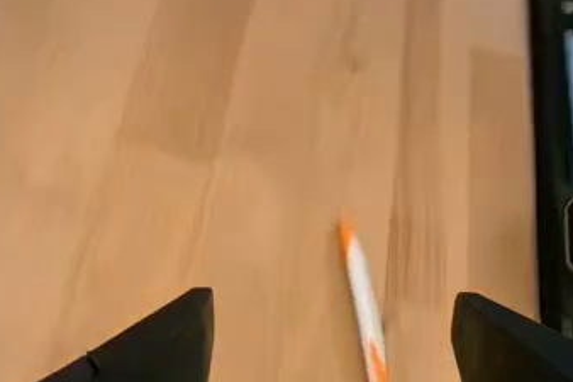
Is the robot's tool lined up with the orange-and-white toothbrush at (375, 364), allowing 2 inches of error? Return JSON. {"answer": false}
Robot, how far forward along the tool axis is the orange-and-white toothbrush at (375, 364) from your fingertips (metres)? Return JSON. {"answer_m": 0.115}
